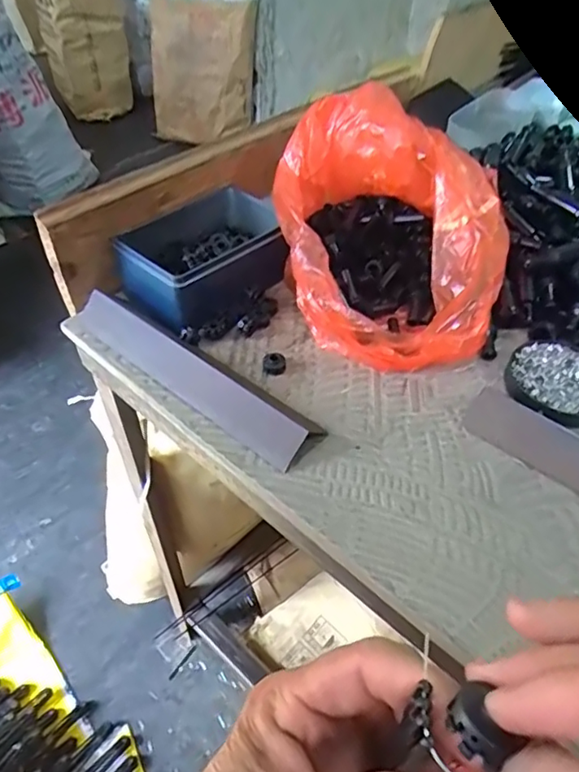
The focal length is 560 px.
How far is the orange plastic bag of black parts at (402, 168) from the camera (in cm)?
47.9
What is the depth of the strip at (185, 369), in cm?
44.1
